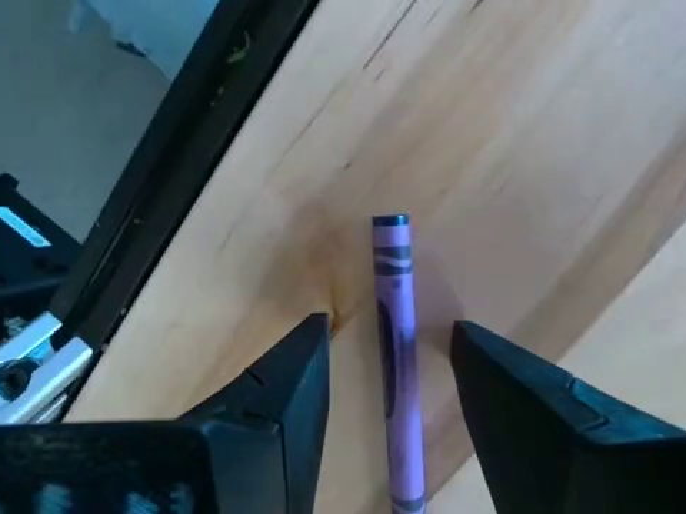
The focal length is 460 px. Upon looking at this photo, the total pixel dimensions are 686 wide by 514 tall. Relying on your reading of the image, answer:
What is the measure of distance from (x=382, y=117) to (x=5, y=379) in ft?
0.388

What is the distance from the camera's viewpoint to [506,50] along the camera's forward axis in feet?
0.318

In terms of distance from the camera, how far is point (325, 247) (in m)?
0.112

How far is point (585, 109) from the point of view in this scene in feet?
0.310

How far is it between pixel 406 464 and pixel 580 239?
6.5cm

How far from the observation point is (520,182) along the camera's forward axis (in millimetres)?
99

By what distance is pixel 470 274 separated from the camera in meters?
0.104

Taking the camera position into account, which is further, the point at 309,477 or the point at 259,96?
the point at 259,96

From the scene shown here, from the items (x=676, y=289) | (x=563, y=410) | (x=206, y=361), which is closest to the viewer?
(x=563, y=410)

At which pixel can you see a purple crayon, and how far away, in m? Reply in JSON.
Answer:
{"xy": [395, 343], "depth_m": 0.105}

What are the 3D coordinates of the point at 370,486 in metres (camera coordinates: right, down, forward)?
(0.007, 0.058, 0.117)

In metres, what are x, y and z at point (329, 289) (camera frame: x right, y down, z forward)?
(-0.003, 0.008, 0.113)

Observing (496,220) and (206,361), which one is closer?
(496,220)

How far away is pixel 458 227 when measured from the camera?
10.4 cm

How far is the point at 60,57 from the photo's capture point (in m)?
0.828

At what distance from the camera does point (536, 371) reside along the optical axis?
77mm

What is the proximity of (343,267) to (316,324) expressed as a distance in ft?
0.061

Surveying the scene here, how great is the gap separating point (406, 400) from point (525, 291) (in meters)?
0.037
